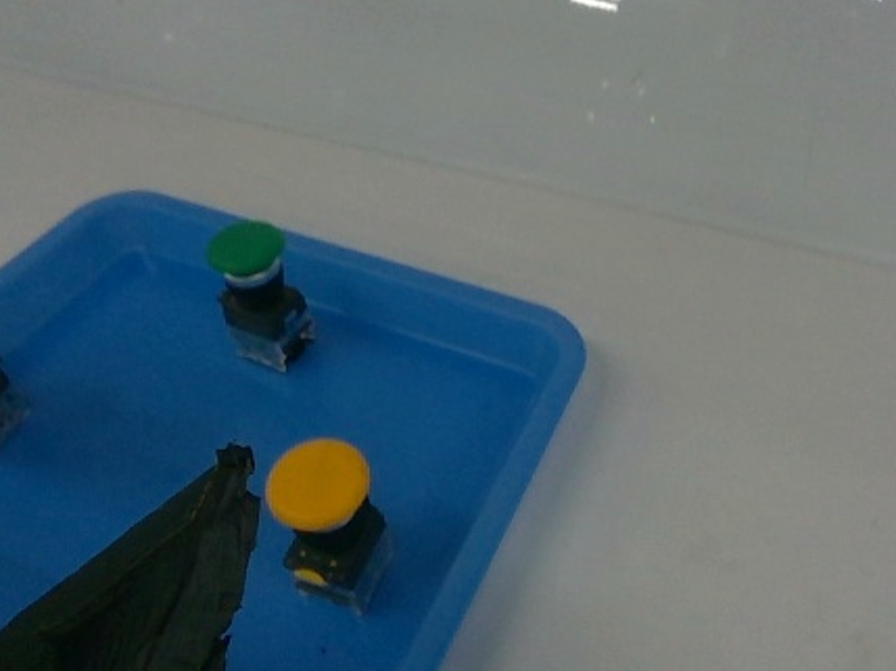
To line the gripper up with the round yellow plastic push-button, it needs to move 0.084 m left.
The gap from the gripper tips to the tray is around 0.345 m.
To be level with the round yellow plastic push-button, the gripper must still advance 0.151 m.
